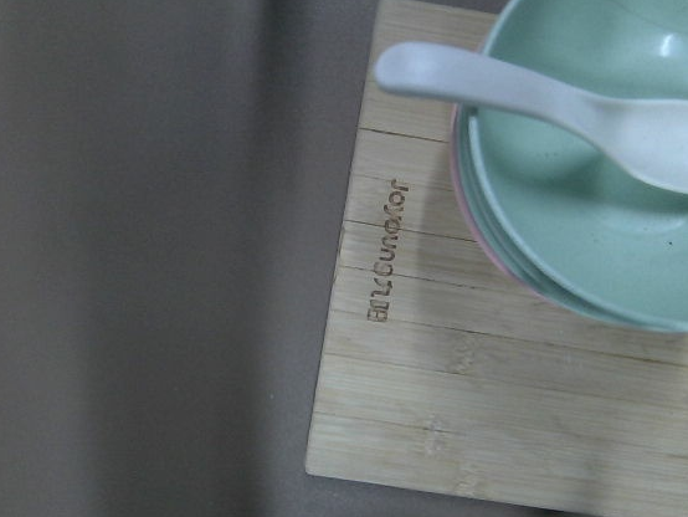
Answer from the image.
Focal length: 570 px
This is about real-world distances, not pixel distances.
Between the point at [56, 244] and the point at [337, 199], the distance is 14.7 centimeters.
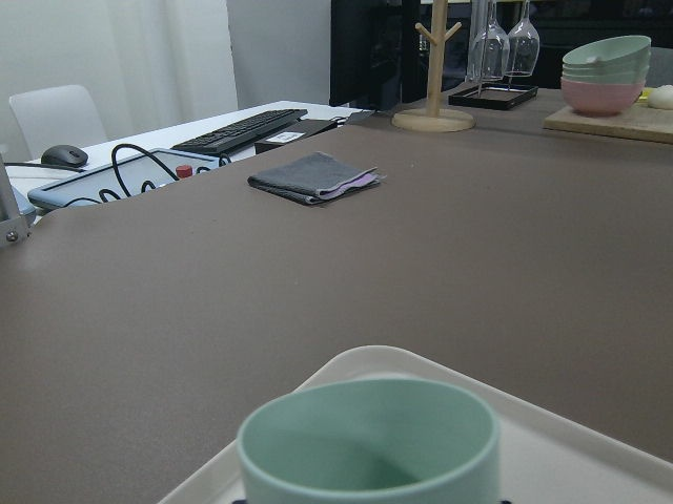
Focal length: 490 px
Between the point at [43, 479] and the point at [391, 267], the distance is 27.8 centimeters.
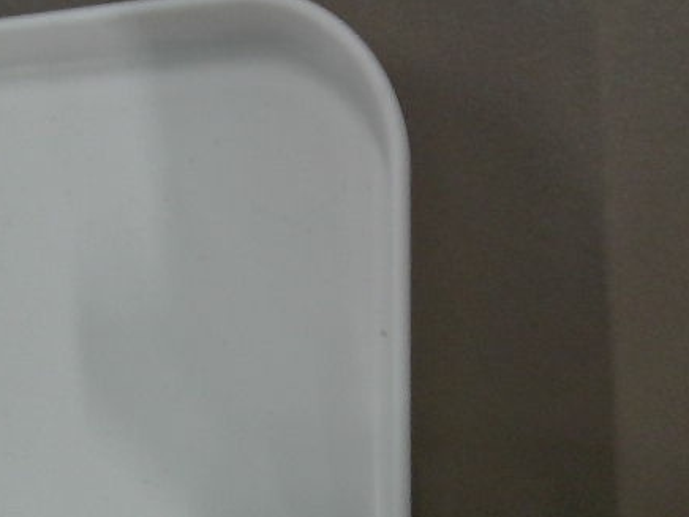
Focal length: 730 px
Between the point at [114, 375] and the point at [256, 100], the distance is 7.3 centimeters.
